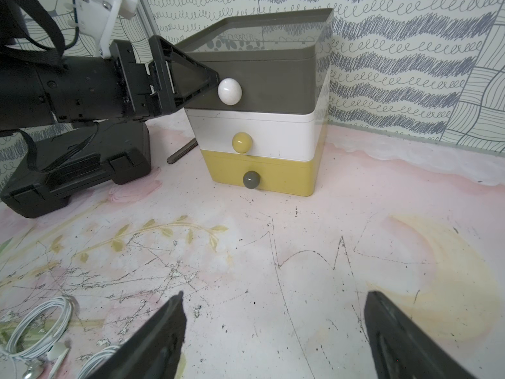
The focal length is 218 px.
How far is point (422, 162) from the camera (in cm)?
39.7
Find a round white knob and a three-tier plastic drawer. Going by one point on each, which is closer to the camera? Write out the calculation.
Round white knob: at (230, 90), depth ≈ 25.7 cm
Three-tier plastic drawer: at (279, 138), depth ≈ 30.6 cm
Depths: 25.7 < 30.6
Answer: round white knob
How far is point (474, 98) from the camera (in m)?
0.386
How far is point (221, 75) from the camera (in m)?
0.269
